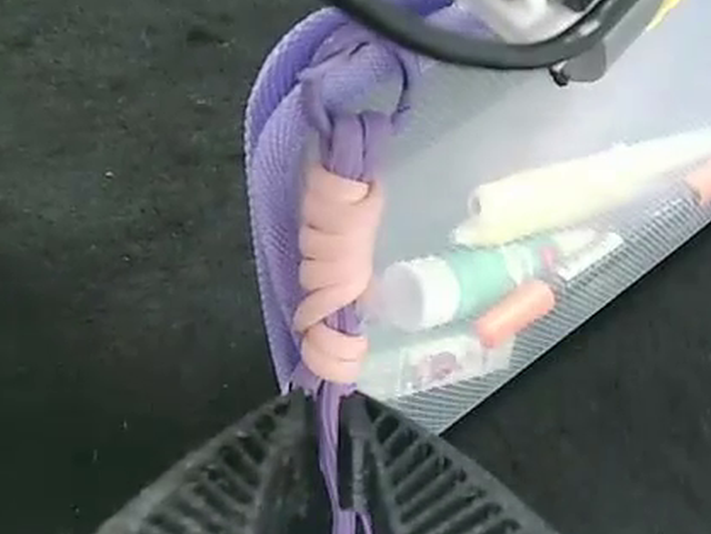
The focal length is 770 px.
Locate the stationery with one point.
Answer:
[604,189]

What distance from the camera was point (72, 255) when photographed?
0.23 metres

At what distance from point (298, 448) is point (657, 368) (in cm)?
18.1

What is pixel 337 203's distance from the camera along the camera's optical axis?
0.451 ft

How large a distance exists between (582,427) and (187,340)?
12.8cm

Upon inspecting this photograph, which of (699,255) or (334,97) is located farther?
(699,255)

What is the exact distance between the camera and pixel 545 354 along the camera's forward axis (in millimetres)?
254

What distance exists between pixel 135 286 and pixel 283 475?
13.2 centimetres

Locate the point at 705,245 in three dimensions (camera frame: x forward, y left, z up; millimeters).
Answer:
(290, -133, 8)

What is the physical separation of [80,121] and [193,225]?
0.05 m

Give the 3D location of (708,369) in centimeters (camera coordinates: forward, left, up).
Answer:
(26.6, -12.4, -3.6)

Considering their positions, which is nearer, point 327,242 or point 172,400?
point 327,242

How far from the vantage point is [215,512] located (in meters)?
0.10

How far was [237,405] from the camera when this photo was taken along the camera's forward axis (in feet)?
0.73

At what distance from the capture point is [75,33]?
26.8 centimetres

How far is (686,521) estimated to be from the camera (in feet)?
0.78

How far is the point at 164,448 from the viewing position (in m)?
0.21

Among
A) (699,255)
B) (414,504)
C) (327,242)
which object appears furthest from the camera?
(699,255)

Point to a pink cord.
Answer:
(332, 266)
